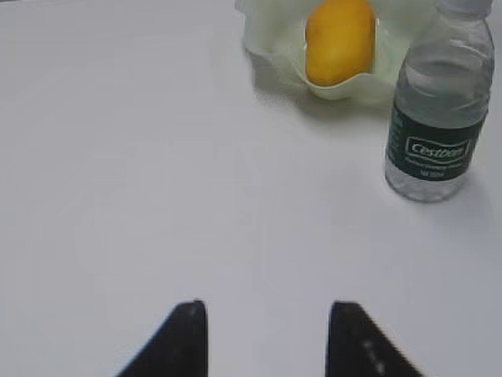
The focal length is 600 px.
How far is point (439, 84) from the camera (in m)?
0.38
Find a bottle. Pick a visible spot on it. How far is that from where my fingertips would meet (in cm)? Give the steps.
Where the fingertips would meet: pixel (266, 363), depth ≈ 12.0 cm
Bottle: pixel (442, 94), depth ≈ 38.7 cm
Ahead = object depth - fingertip depth = 38.7 - 12.0 = 26.7 cm
Right of the fingertips ≈ 11.8 cm
Down from the fingertips ≈ -9.3 cm
Total distance = √(ahead² + right² + down²) = √(26.7² + 11.8² + (-9.3)²) = 30.6 cm
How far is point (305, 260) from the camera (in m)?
0.42
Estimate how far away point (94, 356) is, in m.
0.38
